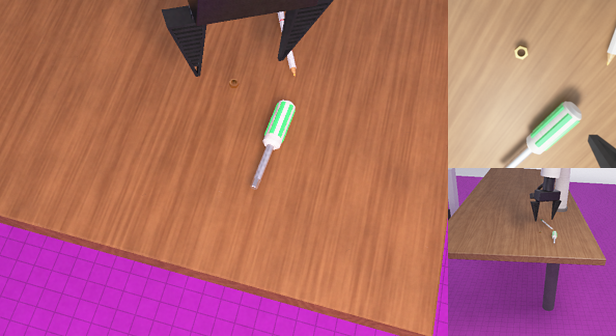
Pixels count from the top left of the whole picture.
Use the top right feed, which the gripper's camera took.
1. how much do we shift the wrist sideways to center the fingers on the screwdriver at (546, 134)
Answer in cm.
3.1 cm right
2. By how much should the gripper move forward to bring its tips level with the nut at (520, 55) in cm?
6.7 cm
3. L/R offset to the nut at (520, 55) from the tips in cm?
0.8 cm right
4. What is the remaining forward travel for the fingers to reach the screwdriver at (546, 134) in cm?
5.0 cm
